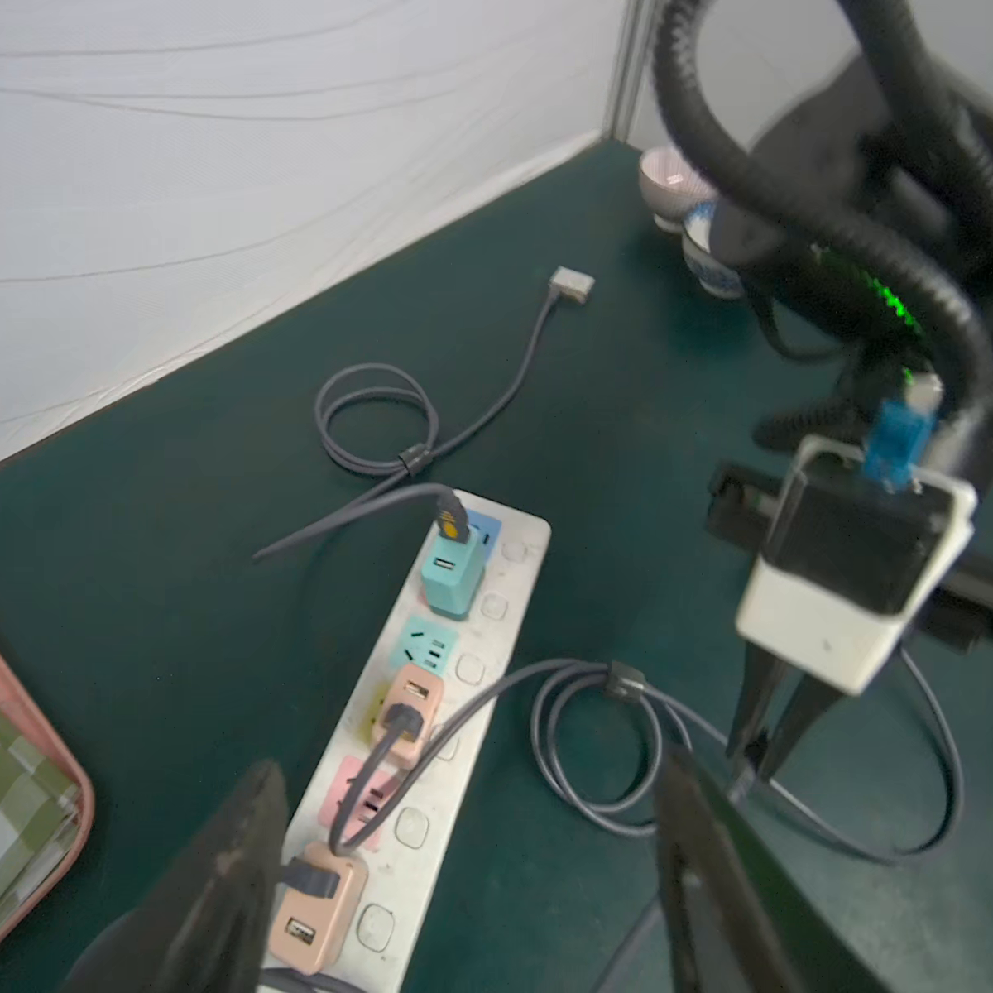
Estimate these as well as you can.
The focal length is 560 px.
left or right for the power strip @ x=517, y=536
Right
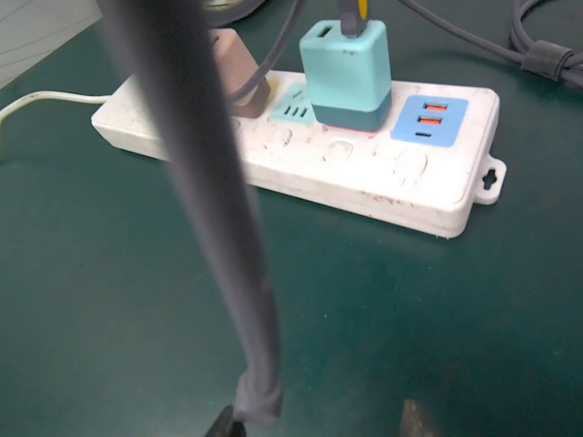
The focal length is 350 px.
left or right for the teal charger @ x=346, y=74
Right
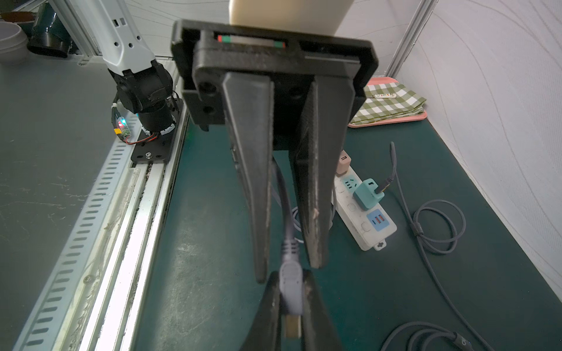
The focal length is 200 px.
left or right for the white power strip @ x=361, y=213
Right
